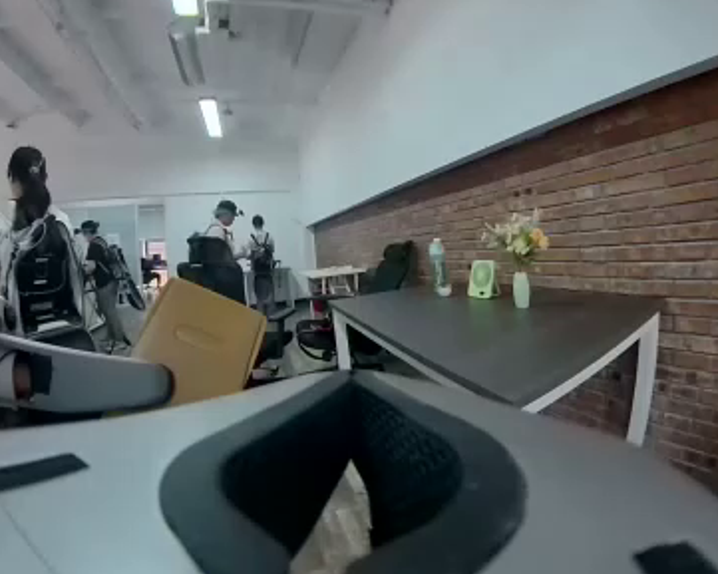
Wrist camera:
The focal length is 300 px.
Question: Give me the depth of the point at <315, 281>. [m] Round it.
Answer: 3.73 m.

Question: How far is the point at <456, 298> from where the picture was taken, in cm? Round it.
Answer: 132 cm.

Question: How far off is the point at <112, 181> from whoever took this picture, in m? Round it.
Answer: 4.29 m.

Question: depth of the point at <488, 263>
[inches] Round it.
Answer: 49 in.

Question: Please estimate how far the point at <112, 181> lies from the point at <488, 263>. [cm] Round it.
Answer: 610 cm.

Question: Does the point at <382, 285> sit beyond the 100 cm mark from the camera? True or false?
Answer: True.

